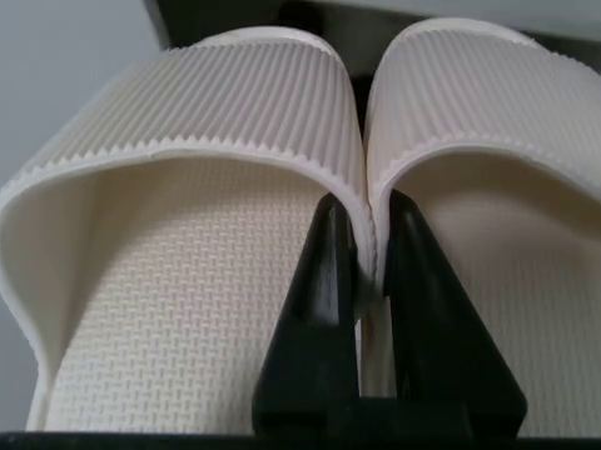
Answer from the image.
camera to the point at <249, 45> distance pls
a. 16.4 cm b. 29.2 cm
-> a. 16.4 cm
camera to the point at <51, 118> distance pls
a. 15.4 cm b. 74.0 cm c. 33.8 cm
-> c. 33.8 cm
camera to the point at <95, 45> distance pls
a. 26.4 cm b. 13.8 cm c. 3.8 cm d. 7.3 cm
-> a. 26.4 cm
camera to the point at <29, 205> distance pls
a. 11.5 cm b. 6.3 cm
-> a. 11.5 cm
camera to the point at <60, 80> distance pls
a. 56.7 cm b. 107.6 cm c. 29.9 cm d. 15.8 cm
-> c. 29.9 cm
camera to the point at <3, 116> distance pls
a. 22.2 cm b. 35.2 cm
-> b. 35.2 cm
